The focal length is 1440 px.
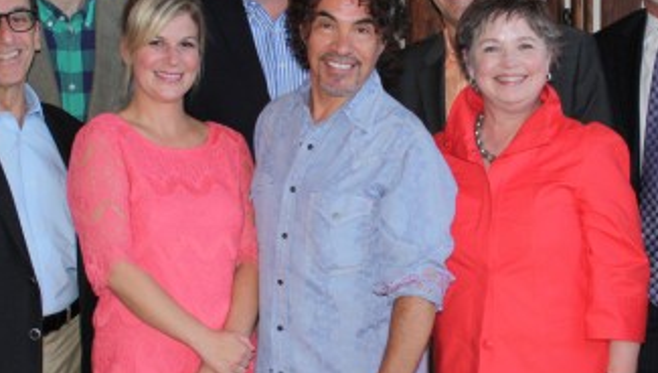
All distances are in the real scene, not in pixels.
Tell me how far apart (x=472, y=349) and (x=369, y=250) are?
303 millimetres

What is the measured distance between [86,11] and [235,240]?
995mm

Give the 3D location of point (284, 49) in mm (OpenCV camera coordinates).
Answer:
(-116, -357, 3786)

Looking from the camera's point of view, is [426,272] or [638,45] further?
[638,45]

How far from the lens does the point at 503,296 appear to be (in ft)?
9.77

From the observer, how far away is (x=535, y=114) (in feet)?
9.96

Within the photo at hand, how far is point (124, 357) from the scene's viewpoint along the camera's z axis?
3.03 meters

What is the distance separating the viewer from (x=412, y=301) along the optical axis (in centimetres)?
291

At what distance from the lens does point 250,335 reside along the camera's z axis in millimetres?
3086

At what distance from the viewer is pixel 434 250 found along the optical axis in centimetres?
292

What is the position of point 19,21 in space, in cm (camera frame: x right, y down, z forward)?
(-67, -36, 315)

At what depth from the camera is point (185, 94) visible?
11.0ft

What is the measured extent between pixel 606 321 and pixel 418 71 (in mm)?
853

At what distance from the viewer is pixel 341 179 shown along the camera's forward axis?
298 cm

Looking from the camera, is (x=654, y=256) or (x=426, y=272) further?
(x=654, y=256)

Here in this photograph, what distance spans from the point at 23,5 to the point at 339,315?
0.97 metres

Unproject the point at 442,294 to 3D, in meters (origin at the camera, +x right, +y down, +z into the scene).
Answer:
(0.23, 0.22, 2.91)

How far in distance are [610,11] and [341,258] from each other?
5.27 feet

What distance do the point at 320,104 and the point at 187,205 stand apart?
36 cm

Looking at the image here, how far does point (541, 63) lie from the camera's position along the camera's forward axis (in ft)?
9.80
